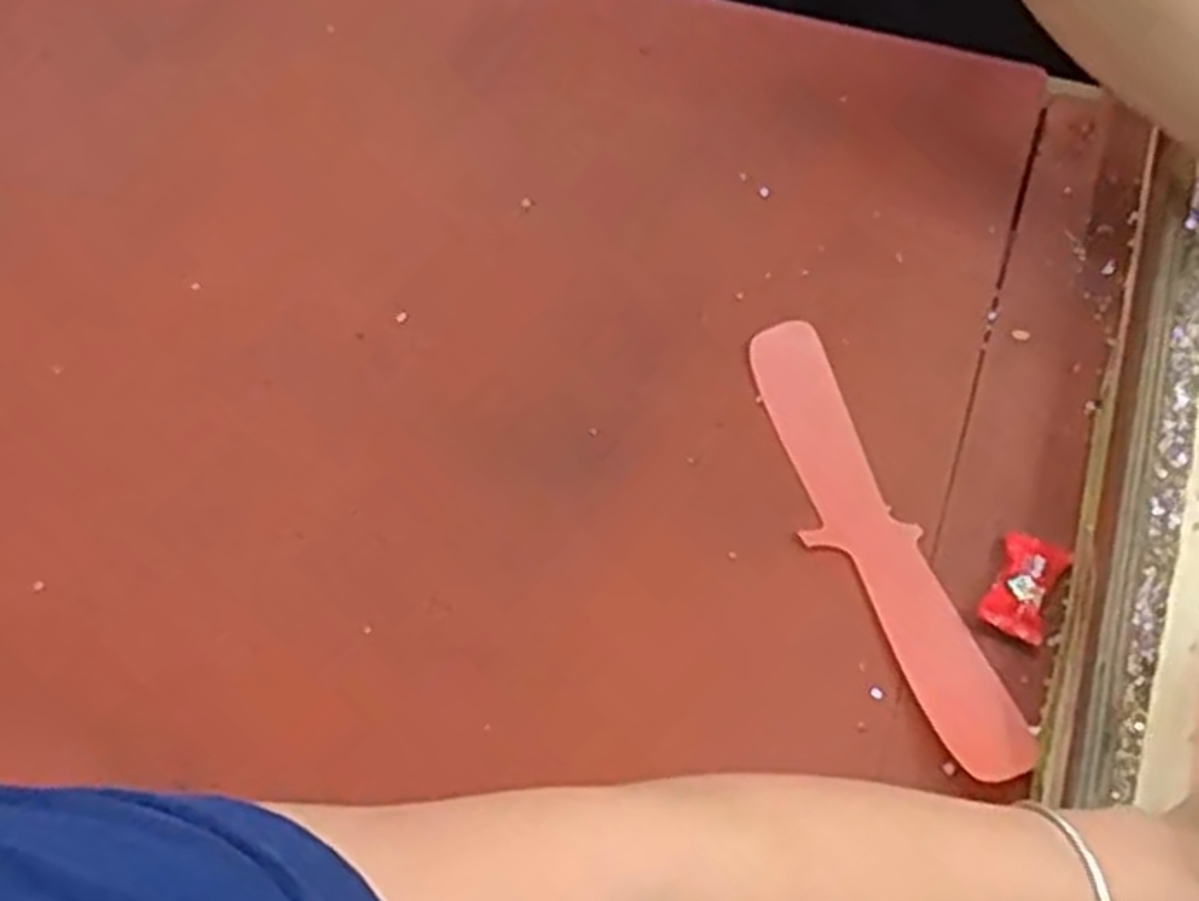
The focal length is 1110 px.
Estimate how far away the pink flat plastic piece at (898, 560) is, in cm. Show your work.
Opposite edges: (753, 337), (997, 784)
Physical size ~ 22.2 cm
Apparent size = sqrt((997 - 753)**2 + (784 - 337)**2) = 509 px
Depth = focal length * physical size / apparent size = 1110 * 22.2 / 509 = 48.4 cm
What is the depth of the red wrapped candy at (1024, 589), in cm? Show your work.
Opposite edges: (1042, 540), (1005, 635)
Physical size ~ 4.2 cm
Apparent size = sqrt((1042 - 1005)**2 + (635 - 540)**2) = 102 px
Depth = focal length * physical size / apparent size = 1110 * 4.2 / 102 = 45.7 cm
